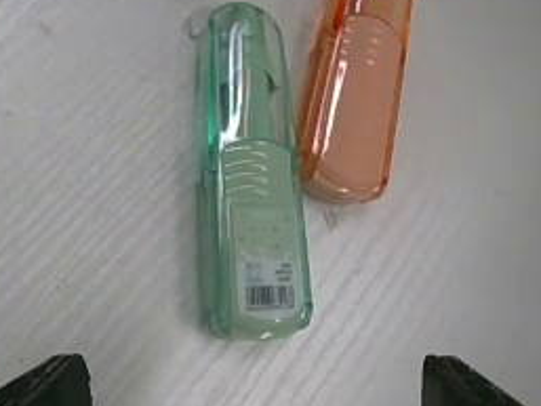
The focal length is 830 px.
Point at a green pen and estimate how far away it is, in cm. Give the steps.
Pixel: (255, 251)
Endpoints: (237, 5), (259, 339)
Apparent size = √((259 − 237)² + (339 − 5)²) = 335 px
Actual size ≈ 8.5 cm
Distance = focal length × actual size / apparent size = 830 × 8.5 / 335 = 21.1 cm
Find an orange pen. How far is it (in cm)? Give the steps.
Pixel: (348, 123)
Endpoints: (316, 48), (405, 60)
Apparent size = √((405 − 316)² + (60 − 48)²) = 90 px
Actual size ≈ 2.5 cm
Distance = focal length × actual size / apparent size = 830 × 2.5 / 90 = 23.1 cm
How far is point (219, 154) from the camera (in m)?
0.203
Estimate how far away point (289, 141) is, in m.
0.212
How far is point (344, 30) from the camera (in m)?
0.219
